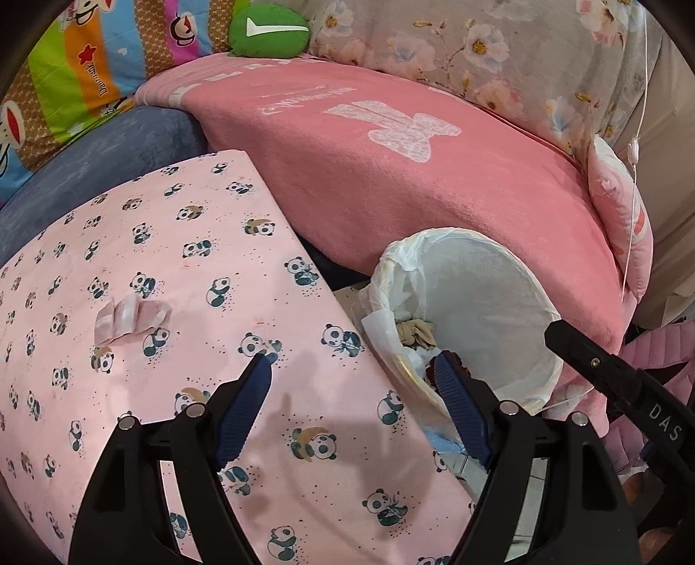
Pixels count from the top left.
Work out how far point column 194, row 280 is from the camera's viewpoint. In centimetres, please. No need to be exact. 23 cm.
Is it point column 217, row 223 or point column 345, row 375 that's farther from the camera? Point column 217, row 223.
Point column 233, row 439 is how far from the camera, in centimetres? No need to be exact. 7 cm.
